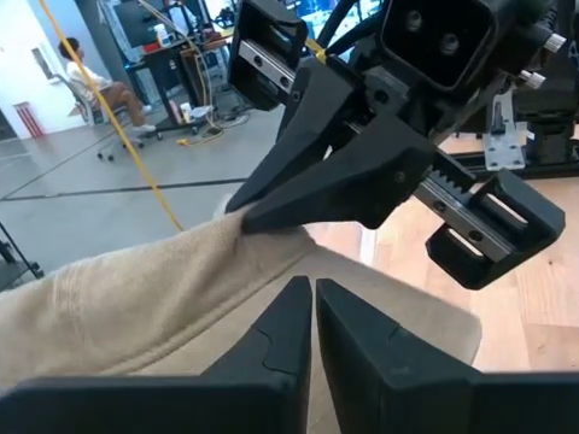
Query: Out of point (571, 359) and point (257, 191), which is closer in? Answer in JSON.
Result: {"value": "point (257, 191)"}
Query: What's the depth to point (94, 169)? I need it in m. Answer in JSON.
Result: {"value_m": 4.444}
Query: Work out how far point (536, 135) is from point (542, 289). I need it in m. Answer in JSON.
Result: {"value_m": 0.271}
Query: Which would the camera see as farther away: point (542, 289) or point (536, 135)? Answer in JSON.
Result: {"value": "point (536, 135)"}
